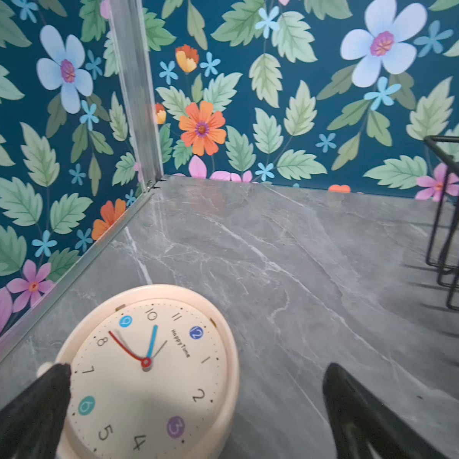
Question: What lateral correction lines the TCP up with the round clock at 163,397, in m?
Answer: Left 0.020 m

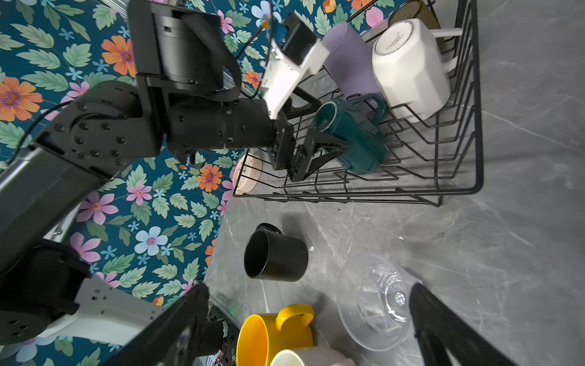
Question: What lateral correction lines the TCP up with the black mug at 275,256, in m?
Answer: Left 0.050 m

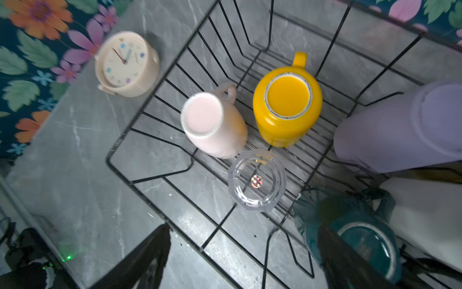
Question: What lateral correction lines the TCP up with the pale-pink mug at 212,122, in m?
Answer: Left 0.031 m

